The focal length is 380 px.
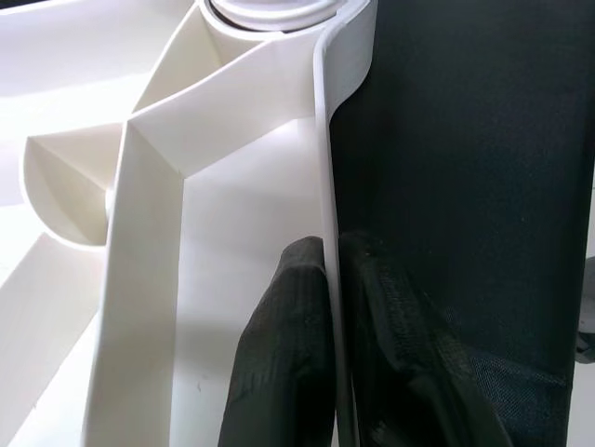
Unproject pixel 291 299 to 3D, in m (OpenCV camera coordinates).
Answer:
(-0.002, 0.013, 0.063)

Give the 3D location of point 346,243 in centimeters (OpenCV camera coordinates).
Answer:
(1.0, 0.4, 8.3)

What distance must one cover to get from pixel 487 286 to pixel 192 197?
3.26 inches

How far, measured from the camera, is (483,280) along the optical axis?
0.294 ft

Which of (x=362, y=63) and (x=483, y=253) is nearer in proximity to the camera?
(x=483, y=253)

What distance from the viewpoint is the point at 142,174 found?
0.375 ft

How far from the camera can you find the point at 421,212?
0.10m

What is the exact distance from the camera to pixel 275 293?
0.07m

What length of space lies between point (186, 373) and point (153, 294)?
1.13 inches

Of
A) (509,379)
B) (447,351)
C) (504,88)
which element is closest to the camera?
(447,351)

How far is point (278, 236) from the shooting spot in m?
0.10

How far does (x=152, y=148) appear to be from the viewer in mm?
119

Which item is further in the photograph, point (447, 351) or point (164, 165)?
point (164, 165)

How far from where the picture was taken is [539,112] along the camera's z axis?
4.15 inches

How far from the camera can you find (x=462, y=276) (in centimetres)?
9.0

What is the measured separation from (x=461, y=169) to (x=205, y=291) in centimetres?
7.7

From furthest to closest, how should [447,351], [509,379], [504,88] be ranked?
1. [504,88]
2. [509,379]
3. [447,351]

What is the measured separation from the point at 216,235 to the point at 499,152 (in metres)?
0.08

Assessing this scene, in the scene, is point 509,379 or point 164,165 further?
point 164,165

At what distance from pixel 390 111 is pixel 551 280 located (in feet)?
0.20

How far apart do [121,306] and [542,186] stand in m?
0.11

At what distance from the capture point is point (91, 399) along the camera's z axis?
0.255 feet

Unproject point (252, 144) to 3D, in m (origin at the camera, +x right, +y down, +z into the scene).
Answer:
(-0.015, -0.024, 0.115)
